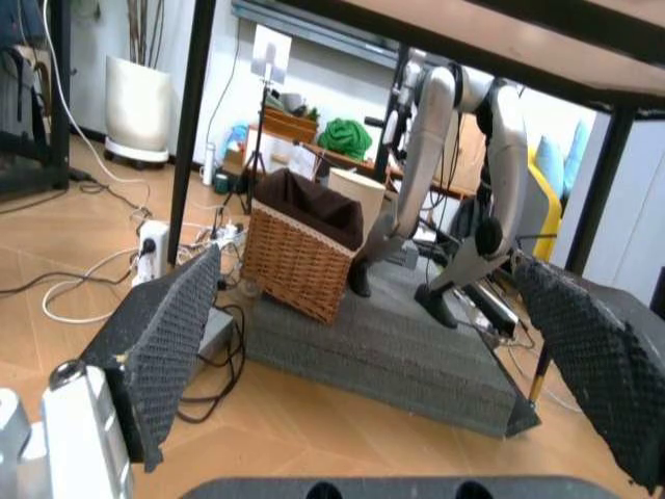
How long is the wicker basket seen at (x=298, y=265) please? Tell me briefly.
Measured along its longest side, the wicker basket seen at (x=298, y=265) is about 28.6 centimeters.

